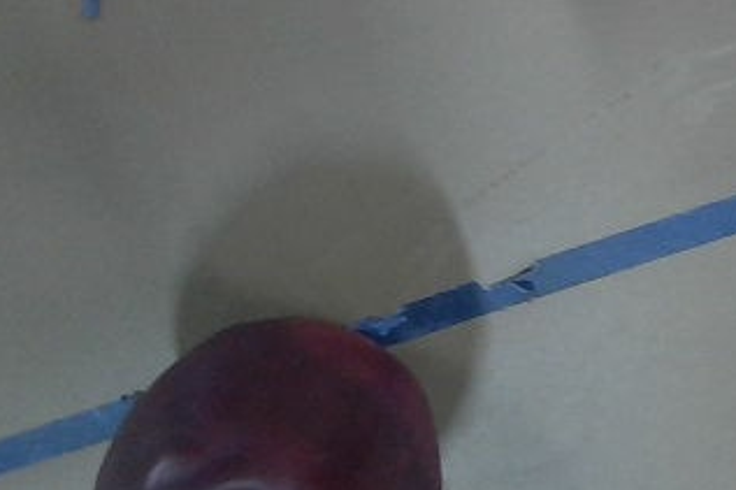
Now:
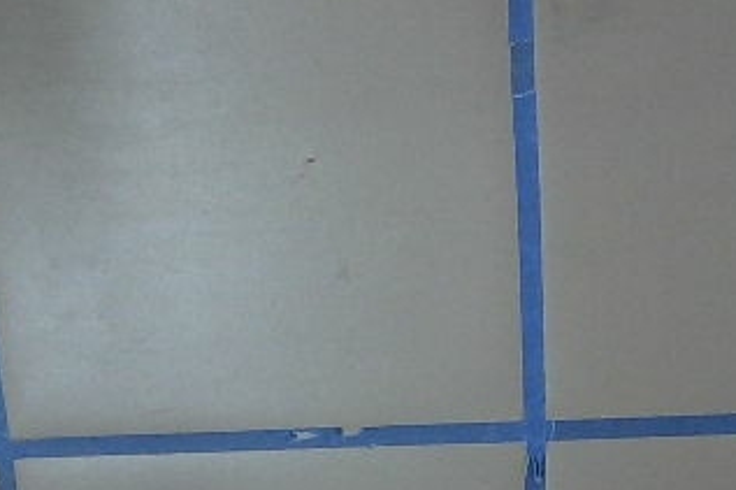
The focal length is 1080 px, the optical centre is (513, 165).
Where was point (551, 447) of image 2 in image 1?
out of view
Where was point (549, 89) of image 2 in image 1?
out of view
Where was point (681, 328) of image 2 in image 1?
out of view
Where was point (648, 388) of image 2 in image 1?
out of view
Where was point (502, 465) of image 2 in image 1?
out of view
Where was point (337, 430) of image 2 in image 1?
out of view
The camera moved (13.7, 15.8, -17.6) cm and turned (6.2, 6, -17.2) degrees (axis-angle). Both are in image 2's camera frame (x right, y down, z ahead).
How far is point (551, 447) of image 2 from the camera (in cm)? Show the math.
In image 1: out of view, so can't triangulate
Depth by eye ≈ 49.1 cm
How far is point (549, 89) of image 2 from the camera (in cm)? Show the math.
In image 1: out of view, so can't triangulate
Depth by eye ≈ 45.6 cm
